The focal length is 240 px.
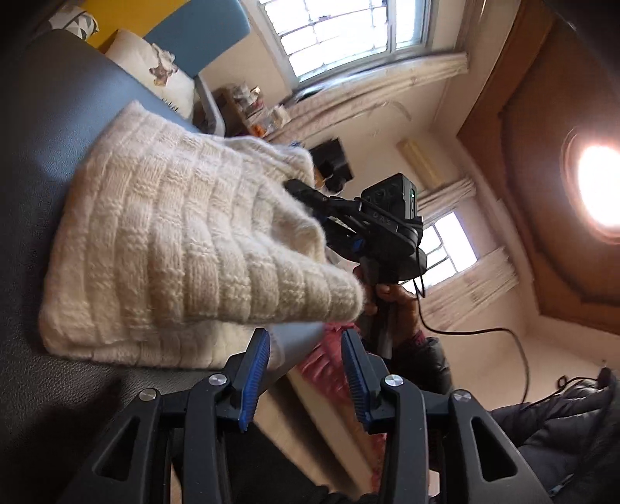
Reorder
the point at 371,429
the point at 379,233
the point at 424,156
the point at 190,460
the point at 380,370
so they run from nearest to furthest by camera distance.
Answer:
the point at 190,460 < the point at 371,429 < the point at 380,370 < the point at 379,233 < the point at 424,156

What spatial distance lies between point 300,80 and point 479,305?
326.1cm

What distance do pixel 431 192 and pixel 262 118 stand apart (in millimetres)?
2473

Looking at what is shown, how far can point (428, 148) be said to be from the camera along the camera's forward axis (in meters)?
2.739

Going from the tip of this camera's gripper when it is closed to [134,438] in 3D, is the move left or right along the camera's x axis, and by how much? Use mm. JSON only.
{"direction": "left", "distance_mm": 52}

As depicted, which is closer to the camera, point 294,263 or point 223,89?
point 294,263

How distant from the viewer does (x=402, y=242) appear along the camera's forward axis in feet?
0.611

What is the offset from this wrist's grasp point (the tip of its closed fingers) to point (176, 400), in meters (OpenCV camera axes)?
(-0.044, 0.011, -0.065)

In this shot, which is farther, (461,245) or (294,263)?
(461,245)

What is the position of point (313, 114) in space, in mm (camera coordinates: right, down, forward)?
(64, -1186, 1543)

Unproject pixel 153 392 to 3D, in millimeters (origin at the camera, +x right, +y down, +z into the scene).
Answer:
(-52, 42, 62)

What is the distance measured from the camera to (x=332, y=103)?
4.904ft

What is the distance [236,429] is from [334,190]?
2.759 m

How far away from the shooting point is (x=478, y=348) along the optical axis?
249.8 centimetres

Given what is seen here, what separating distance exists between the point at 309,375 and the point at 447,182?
3.072 meters

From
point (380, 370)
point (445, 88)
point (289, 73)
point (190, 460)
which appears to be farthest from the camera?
point (445, 88)

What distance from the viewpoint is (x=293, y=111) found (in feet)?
4.952

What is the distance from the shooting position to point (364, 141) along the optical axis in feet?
8.206

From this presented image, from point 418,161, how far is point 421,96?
39.17 inches

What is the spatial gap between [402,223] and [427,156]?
341.3cm

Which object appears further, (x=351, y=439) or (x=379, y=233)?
(x=351, y=439)

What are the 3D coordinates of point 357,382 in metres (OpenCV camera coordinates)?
(0.020, 0.043, 0.082)

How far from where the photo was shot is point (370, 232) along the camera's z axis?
184 millimetres

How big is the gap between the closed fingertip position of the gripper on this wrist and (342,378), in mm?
1013

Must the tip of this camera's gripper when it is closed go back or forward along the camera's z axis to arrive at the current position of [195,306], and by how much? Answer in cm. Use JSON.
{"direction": "back", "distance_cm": 2.7}

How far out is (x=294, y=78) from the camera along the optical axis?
53.41 inches

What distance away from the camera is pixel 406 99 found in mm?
1883
